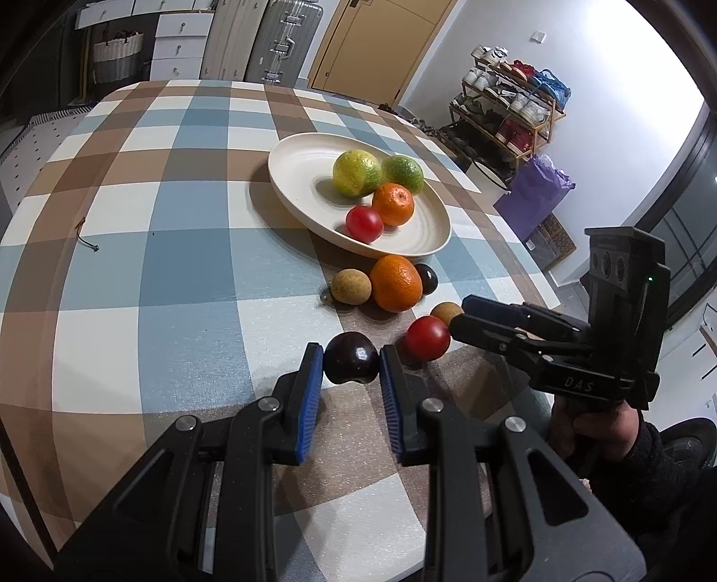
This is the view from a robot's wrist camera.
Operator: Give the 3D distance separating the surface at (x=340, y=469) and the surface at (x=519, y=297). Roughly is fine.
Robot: Close to 0.31 metres.
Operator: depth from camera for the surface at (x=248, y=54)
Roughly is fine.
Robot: I'd estimate 1.26 metres.
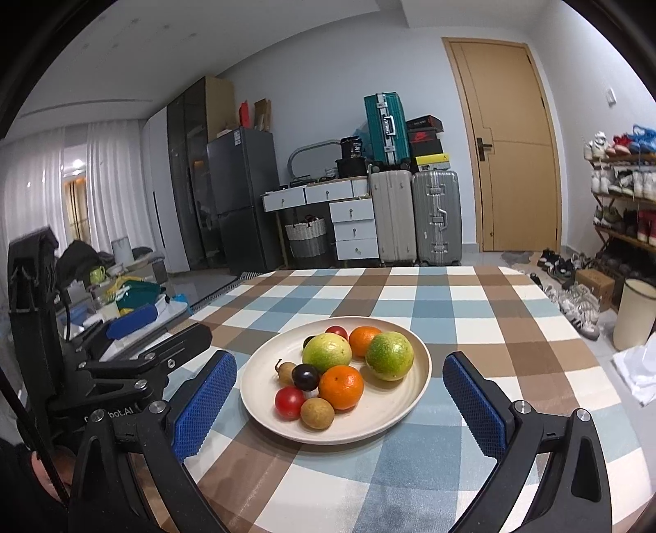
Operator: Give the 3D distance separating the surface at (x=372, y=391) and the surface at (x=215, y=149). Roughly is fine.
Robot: Close to 2.87 metres.
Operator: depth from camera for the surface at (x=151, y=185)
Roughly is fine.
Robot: I'd estimate 2.88 metres.
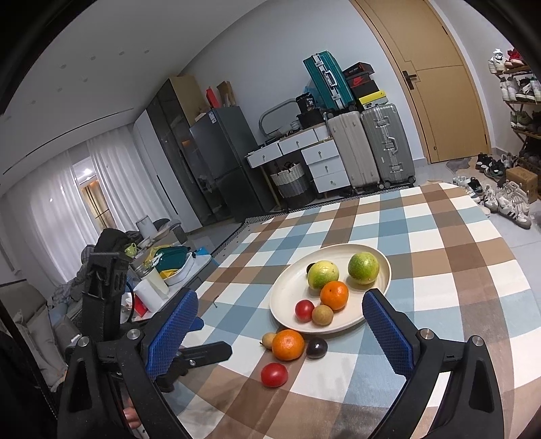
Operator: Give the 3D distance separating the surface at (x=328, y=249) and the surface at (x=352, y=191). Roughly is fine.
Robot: Close to 1.83 metres.
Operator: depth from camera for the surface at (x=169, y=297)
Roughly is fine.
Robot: I'd estimate 0.77 metres.
